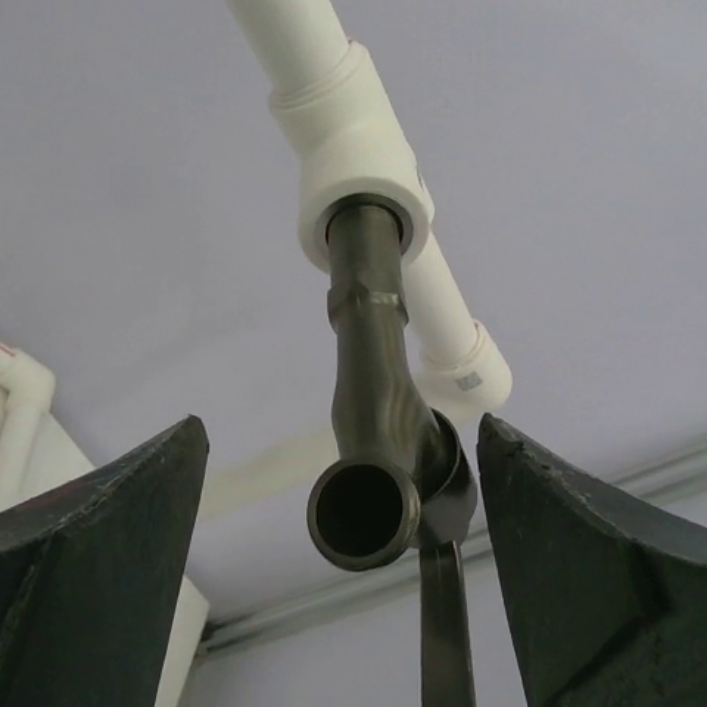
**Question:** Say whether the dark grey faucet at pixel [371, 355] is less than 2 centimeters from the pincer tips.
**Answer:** No.

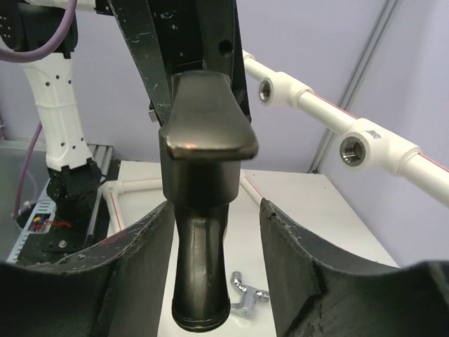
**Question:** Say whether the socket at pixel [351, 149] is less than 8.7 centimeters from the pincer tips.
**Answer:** No.

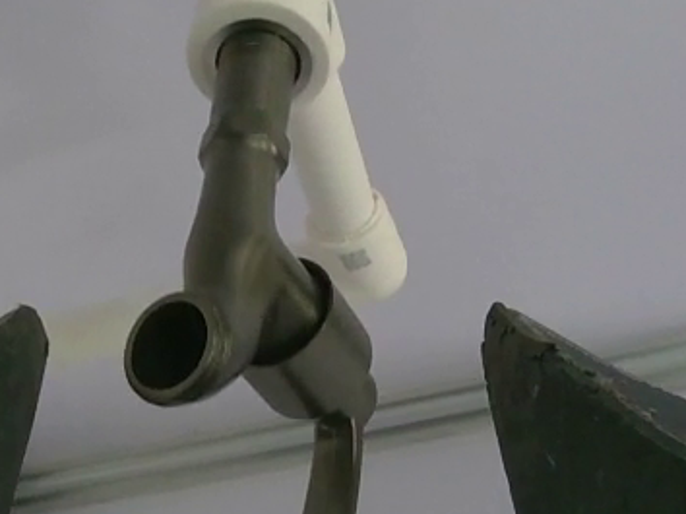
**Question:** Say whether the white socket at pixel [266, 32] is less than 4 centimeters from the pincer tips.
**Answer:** No.

